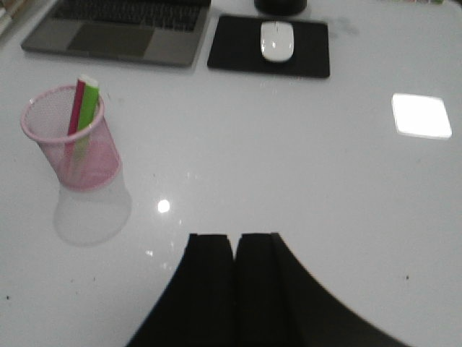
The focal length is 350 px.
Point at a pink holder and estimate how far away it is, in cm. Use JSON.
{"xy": [84, 158], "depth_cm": 41.6}
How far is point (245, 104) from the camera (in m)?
0.562
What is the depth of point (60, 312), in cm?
36.8
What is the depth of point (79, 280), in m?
0.388
